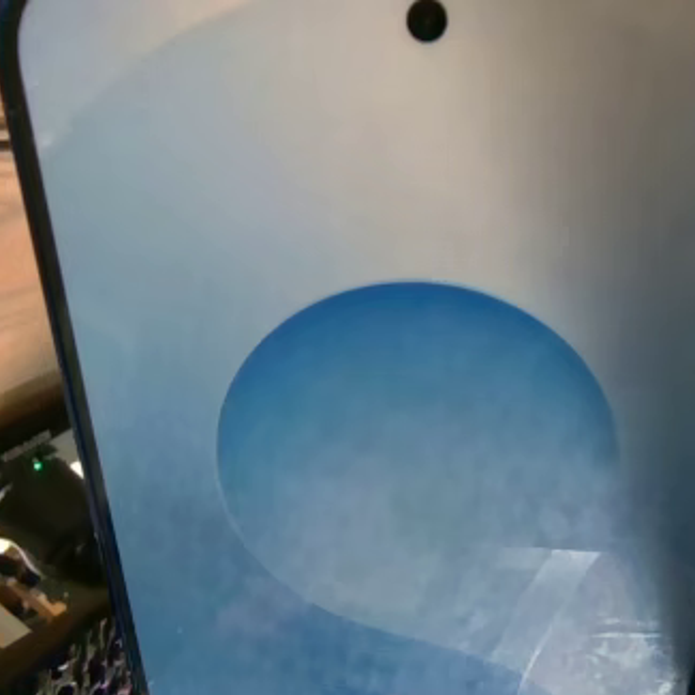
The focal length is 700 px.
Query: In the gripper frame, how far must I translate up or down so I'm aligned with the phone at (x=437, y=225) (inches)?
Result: 2.2 in up.
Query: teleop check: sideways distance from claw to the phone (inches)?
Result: 0.1 in to the right.
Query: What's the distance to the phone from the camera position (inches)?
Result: 2.7 in.
